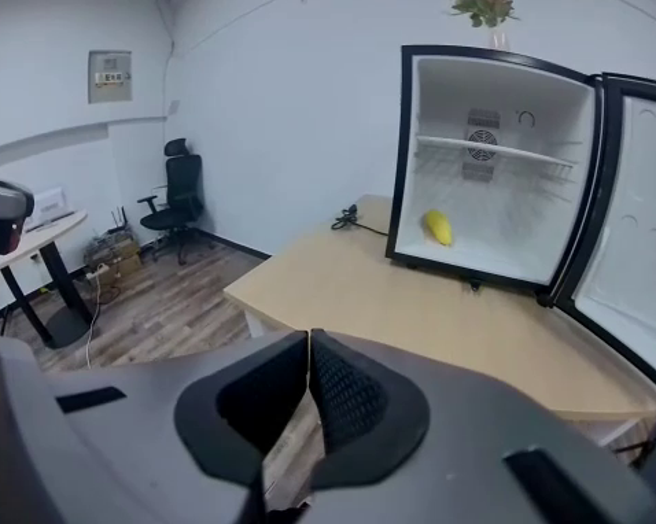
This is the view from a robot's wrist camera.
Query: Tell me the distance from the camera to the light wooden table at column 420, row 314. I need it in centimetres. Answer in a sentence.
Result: I'd say 38.3 centimeters.
